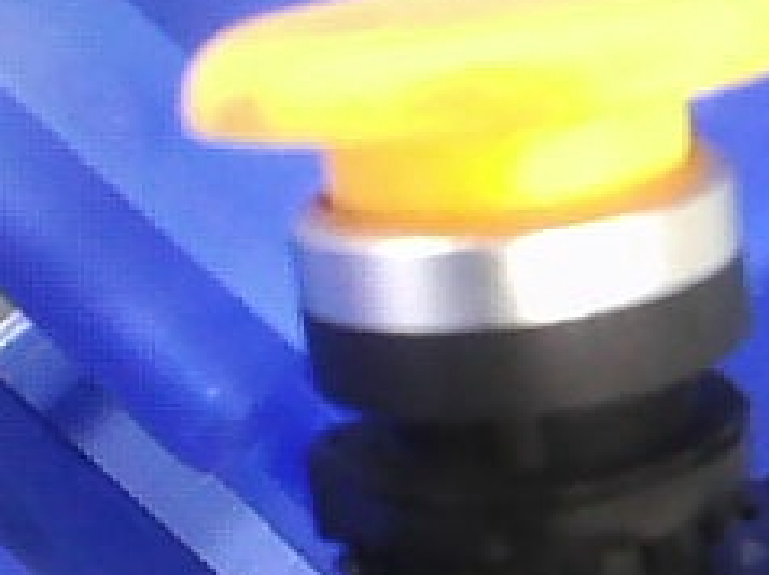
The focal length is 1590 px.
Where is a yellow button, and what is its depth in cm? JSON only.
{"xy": [492, 101], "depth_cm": 9.2}
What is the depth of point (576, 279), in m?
0.097
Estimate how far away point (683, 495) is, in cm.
10.3
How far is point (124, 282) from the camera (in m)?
0.168
